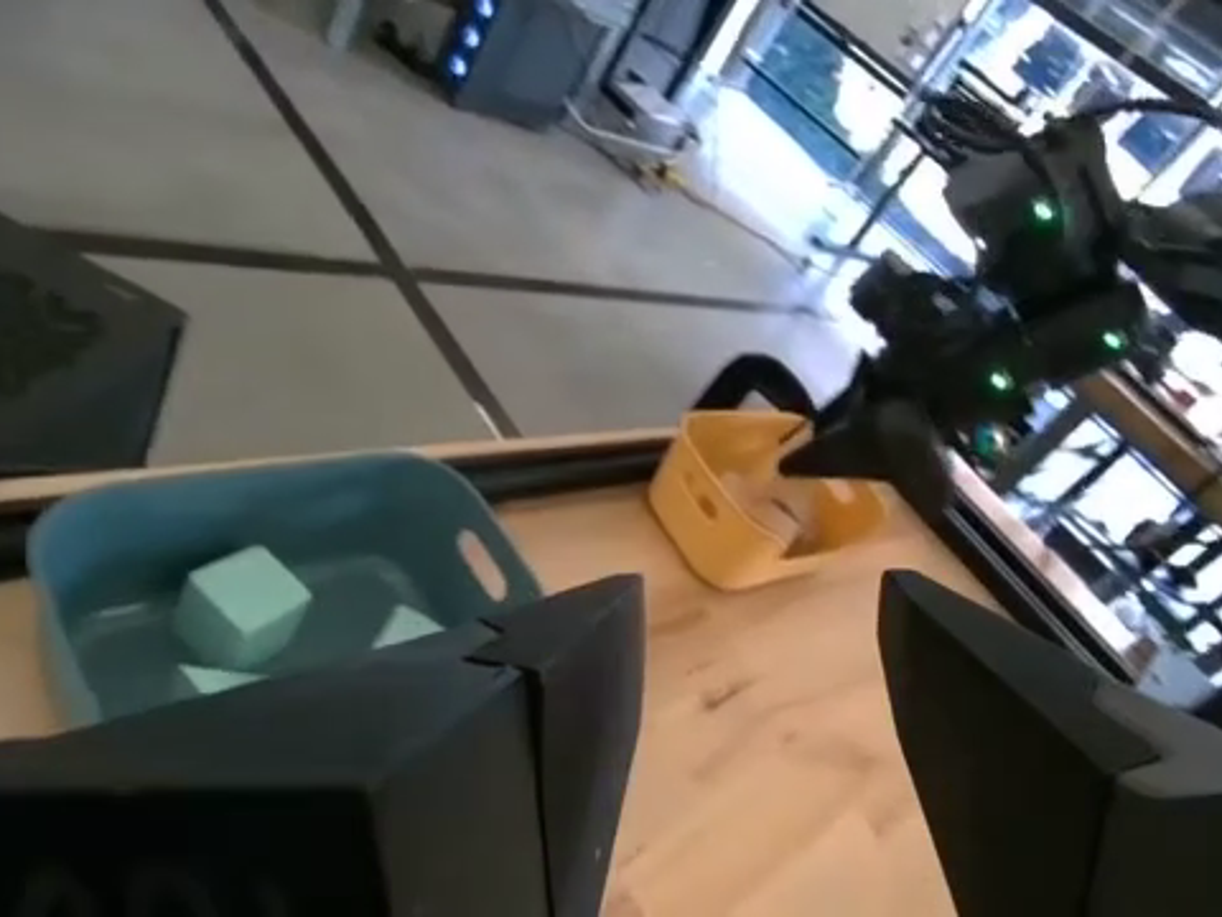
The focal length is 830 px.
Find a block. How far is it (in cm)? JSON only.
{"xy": [245, 599], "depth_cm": 28.7}
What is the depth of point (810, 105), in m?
4.64
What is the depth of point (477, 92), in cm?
316.0
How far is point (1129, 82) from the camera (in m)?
3.96
